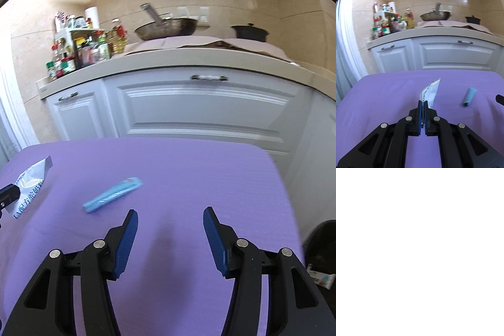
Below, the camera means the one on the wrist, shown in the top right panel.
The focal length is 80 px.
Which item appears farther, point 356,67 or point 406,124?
point 356,67

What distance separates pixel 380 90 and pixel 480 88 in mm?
351

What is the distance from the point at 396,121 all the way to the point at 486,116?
0.224 metres

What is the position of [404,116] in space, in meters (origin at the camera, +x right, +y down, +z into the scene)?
(-0.038, 0.079, 0.180)

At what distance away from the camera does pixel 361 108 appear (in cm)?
20.8

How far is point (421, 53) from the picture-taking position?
572 mm

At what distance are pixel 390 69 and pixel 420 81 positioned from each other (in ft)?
1.658

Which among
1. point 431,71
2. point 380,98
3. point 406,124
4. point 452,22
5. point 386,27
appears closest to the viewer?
point 406,124

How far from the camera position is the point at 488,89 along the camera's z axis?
19.7cm

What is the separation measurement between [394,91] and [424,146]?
7.37 inches

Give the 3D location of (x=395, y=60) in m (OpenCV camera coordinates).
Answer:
(-0.200, -0.196, 0.618)

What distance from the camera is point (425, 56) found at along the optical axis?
0.587 metres

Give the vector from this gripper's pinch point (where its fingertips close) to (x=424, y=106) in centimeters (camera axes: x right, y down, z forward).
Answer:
(0.1, -0.5, -3.1)

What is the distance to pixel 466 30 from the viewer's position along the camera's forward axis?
377 mm

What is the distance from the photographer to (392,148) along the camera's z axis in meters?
0.038

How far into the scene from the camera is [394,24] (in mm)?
506

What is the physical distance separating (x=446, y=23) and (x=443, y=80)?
497mm

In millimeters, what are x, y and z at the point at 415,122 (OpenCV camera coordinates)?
(-5, 38, 71)

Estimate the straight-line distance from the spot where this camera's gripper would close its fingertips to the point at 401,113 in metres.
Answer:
0.088

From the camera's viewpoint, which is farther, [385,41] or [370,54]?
[370,54]

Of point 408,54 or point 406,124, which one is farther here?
point 408,54

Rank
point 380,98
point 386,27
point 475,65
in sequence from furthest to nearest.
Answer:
point 475,65, point 386,27, point 380,98

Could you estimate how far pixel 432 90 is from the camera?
0.145 metres

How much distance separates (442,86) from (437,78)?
0.044 m

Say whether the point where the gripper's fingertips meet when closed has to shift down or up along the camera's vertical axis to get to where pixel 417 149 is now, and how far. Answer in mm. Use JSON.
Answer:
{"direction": "down", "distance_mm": 93}

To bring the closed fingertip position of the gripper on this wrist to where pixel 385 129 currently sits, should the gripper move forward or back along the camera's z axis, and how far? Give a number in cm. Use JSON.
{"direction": "back", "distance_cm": 7.4}

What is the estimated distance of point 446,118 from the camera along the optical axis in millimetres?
160
